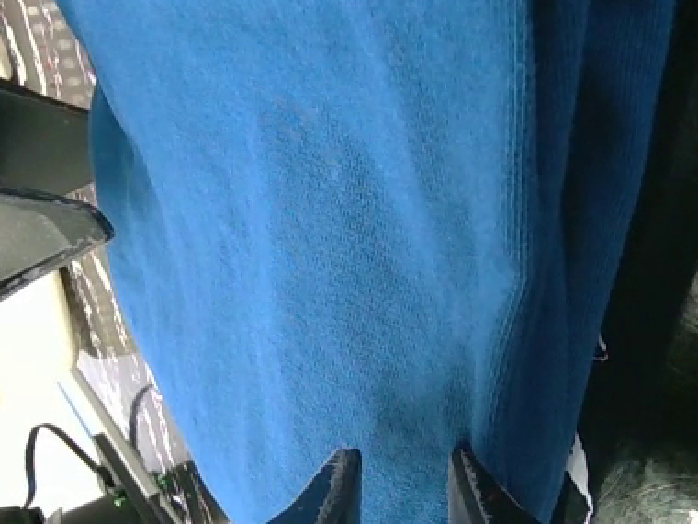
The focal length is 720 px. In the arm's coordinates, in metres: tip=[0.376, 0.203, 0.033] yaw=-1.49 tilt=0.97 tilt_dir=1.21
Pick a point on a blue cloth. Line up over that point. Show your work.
Blue cloth: at (373, 131)
Going straight down, the gripper lands at: (402, 463)
Gap right in the picture ≈ -0.008 m
Gap up in the picture ≈ 0.065 m
Picture right, in the arm's axes = (cos(yaw), sin(yaw)) = (cos(-1.49), sin(-1.49)) = (0.081, -0.997)
Picture up, in the arm's axes = (-sin(yaw), cos(yaw)) = (0.997, 0.081)
Move = gap right * picture right + gap up * picture up = -0.008 * (0.081, -0.997) + 0.065 * (0.997, 0.081) = (0.064, 0.013) m
New position = tip + move = (0.376, 0.203) + (0.064, 0.013) = (0.440, 0.216) m
Distance to move = sqrt(0.064^2 + 0.013^2) = 0.065 m
Lined up to begin with (within 0.02 m)? 0.065 >= 0.02, so no
